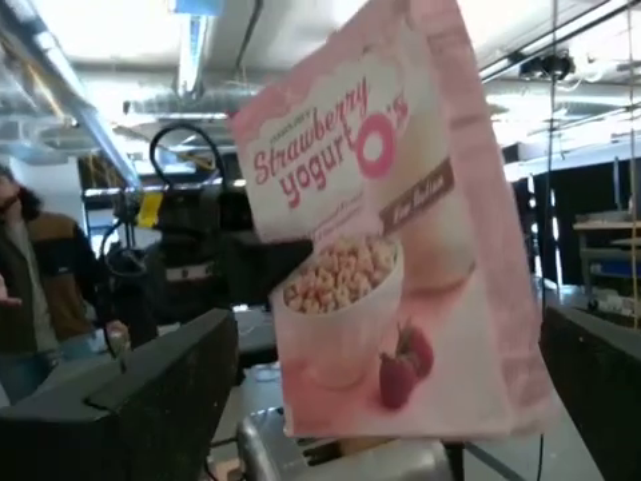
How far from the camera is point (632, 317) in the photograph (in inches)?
133.29

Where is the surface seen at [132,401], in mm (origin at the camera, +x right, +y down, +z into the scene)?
(-28, 24, 66)

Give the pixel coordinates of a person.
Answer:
[11, 266]

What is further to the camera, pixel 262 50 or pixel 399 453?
pixel 262 50

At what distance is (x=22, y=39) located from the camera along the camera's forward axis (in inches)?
89.47

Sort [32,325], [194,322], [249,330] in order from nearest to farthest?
[194,322] < [249,330] < [32,325]

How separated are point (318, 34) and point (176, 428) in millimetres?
4307

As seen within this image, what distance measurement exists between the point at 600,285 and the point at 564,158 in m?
1.678

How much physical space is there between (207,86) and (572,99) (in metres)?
3.994

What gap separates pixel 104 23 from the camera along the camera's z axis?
3.310 meters

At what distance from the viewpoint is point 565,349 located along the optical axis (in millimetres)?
93

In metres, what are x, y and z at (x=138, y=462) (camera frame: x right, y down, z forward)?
(-0.028, 0.034, 0.068)

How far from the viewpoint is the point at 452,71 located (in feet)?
0.739

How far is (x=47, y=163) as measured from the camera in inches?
195.01

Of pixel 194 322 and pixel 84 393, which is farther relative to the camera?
pixel 194 322

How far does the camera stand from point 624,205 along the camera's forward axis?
344.9 centimetres

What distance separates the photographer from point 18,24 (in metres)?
2.117

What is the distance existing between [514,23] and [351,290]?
4.493 m
